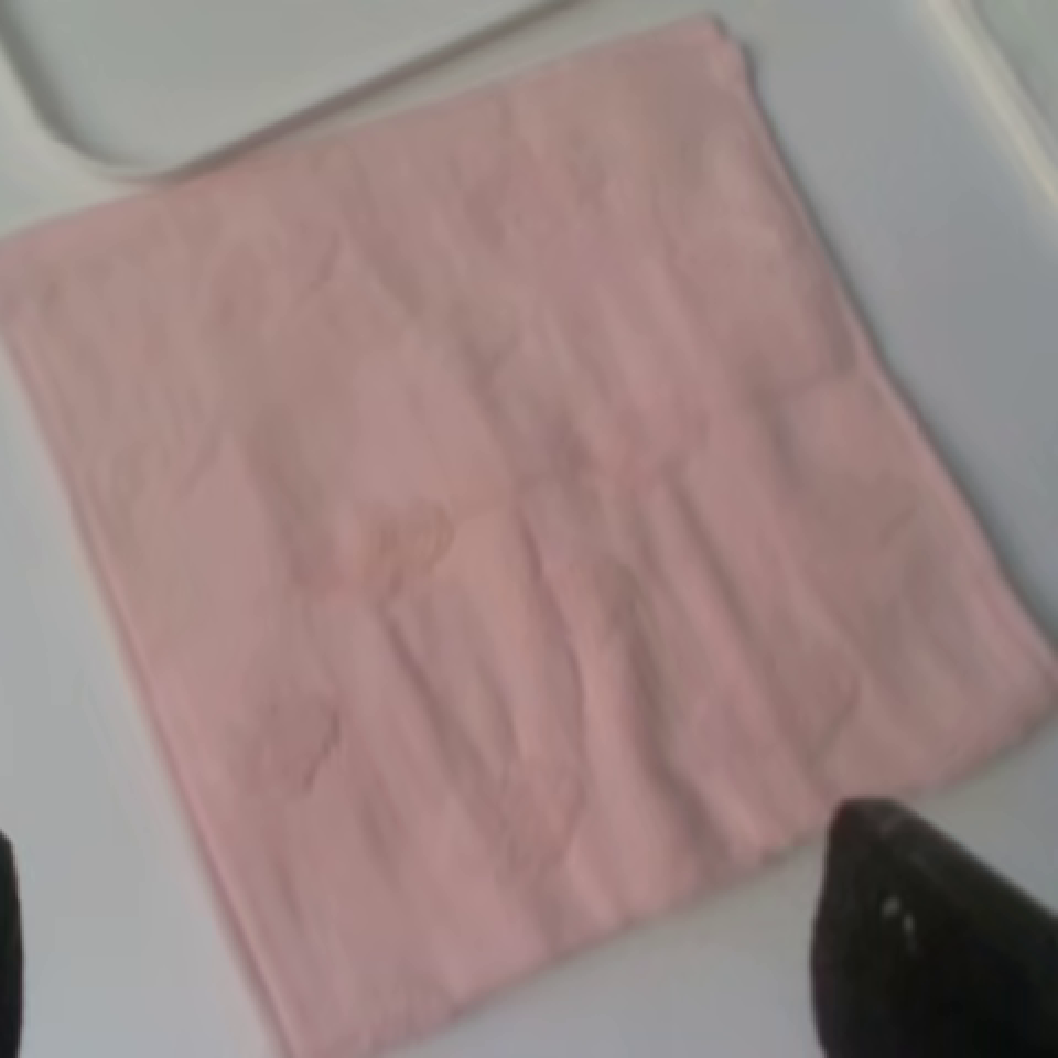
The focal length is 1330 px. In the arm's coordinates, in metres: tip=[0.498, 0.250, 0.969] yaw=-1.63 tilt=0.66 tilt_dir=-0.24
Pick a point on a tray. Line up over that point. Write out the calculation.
Tray: at (199, 69)
Spot straight below the gripper: (255, 867)
Gap right in the image ≈ -0.018 m
Gap up in the image ≈ 0.239 m
Image right, in the arm's axes = (cos(yaw), sin(yaw)) = (cos(-1.63), sin(-1.63)) = (-0.059, -0.998)
Image up, in the arm's axes = (-sin(yaw), cos(yaw)) = (0.998, -0.059)
Move = gap right × image right + gap up × image up = -0.018 × (-0.059, -0.998) + 0.239 × (0.998, -0.059) = (0.240, 0.004) m
Target = tip + move = (0.498, 0.250) + (0.240, 0.004) = (0.738, 0.254) m
Length of the move = √(0.240² + 0.004²) = 0.240 m
Lined up before moving (within 0.02 m)? 0.240 ≥ 0.02, so no
